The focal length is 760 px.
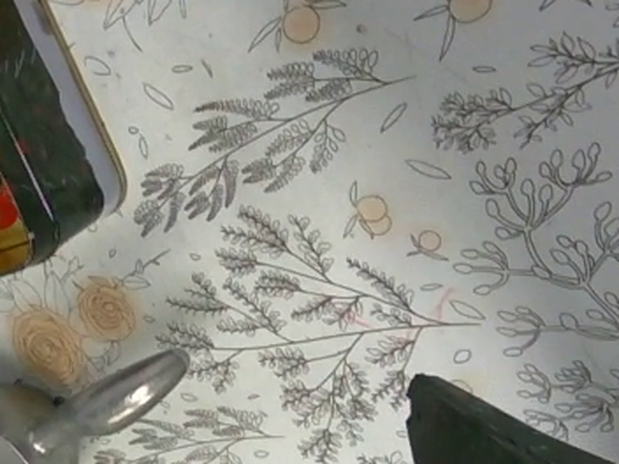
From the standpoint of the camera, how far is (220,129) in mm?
254

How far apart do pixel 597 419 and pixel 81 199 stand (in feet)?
0.594

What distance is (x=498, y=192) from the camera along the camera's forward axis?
9.23 inches

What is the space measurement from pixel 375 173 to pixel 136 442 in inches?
6.57

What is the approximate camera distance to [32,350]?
0.323 metres

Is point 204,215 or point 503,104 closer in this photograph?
point 503,104

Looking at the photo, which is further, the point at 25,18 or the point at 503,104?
the point at 25,18

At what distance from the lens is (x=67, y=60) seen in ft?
0.849

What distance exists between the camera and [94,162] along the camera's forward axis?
25.9 cm

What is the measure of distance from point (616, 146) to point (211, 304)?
14.2cm

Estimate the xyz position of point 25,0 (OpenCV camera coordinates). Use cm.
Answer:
(-9.4, -7.7, 24.7)

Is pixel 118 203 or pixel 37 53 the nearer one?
pixel 37 53

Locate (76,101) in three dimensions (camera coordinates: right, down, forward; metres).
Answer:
(-0.081, -0.045, 0.259)

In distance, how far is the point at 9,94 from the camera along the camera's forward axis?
229 millimetres

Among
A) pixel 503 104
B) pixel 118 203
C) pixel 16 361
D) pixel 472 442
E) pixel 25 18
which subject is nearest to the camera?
pixel 472 442

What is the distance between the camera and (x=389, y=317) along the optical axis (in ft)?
0.855

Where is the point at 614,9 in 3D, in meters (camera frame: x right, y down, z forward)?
(0.075, -0.055, 0.208)

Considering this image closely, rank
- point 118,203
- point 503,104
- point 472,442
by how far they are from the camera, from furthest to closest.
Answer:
point 118,203 → point 503,104 → point 472,442

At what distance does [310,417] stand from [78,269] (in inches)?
4.28

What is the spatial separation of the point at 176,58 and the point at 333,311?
3.94 inches

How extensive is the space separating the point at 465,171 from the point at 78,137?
126mm

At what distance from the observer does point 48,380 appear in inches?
12.90

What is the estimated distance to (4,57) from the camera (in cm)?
23.1
